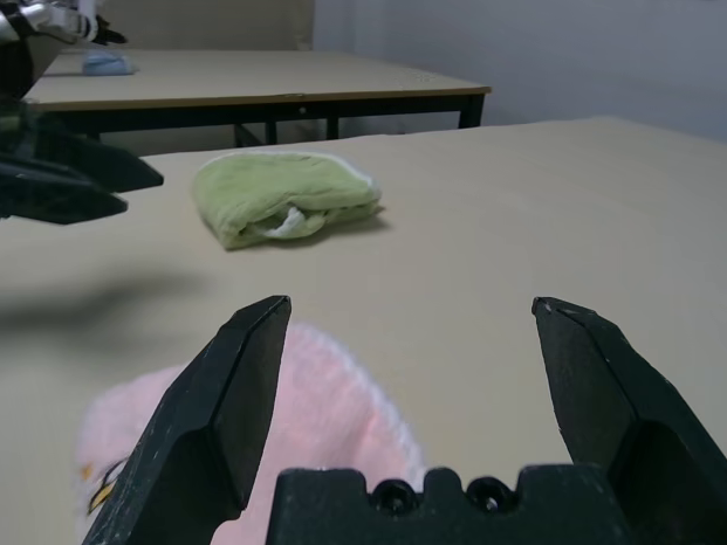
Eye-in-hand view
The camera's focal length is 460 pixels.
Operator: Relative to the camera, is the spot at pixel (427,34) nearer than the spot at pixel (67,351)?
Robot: No
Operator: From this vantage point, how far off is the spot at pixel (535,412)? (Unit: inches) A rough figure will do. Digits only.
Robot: 10
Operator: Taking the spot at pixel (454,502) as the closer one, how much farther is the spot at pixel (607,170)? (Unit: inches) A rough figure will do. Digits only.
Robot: 25
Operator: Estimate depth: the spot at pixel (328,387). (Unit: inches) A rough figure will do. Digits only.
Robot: 7
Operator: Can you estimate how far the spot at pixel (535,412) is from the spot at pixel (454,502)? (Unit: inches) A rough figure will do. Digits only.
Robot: 8
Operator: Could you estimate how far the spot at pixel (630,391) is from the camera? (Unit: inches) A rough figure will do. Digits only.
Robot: 3
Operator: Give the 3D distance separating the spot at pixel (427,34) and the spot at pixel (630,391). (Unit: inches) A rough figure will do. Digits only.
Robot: 83
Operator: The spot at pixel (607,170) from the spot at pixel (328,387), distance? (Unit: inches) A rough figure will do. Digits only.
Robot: 26
